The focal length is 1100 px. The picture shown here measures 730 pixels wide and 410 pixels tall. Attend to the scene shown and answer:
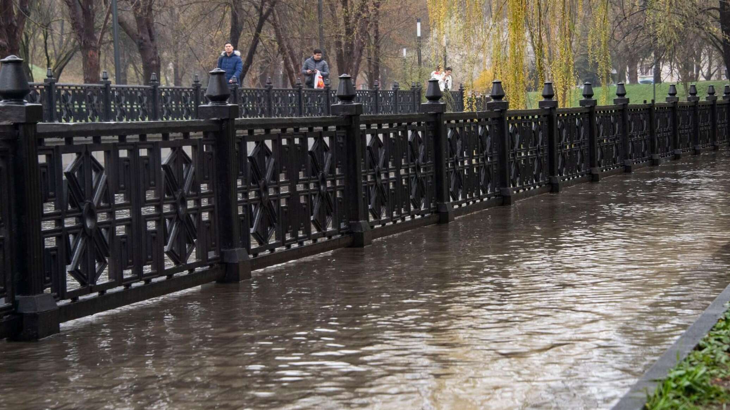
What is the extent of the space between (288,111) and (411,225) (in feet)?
87.1

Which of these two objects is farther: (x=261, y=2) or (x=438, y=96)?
(x=261, y=2)

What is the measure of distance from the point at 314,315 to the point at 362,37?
4460cm

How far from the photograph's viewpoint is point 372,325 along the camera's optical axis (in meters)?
6.98

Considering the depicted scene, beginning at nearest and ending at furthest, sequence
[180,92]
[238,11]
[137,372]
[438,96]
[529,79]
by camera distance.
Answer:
[137,372] < [438,96] < [529,79] < [180,92] < [238,11]

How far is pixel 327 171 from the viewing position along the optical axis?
10547 mm

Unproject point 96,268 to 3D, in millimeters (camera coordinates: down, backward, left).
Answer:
(432, -7461, 1827)

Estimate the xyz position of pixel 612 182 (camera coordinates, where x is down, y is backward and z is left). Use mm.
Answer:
(-389, -19203, -4333)

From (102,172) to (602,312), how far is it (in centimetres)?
348

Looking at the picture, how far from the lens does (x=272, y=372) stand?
18.9 ft

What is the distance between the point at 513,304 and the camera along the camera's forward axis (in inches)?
298

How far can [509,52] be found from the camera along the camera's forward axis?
16328 mm

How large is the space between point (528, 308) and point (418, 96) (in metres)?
44.3

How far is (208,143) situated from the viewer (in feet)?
29.0

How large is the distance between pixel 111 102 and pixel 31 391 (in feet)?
89.7

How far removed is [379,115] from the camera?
11.6m

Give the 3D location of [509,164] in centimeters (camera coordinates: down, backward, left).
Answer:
(-57, -1555, -205)

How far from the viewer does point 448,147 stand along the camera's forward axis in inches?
532

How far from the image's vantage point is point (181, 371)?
5.86 m

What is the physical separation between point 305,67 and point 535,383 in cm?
3562

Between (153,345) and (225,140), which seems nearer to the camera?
(153,345)

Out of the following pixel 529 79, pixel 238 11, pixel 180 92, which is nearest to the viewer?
pixel 529 79

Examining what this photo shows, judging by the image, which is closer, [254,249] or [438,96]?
[254,249]
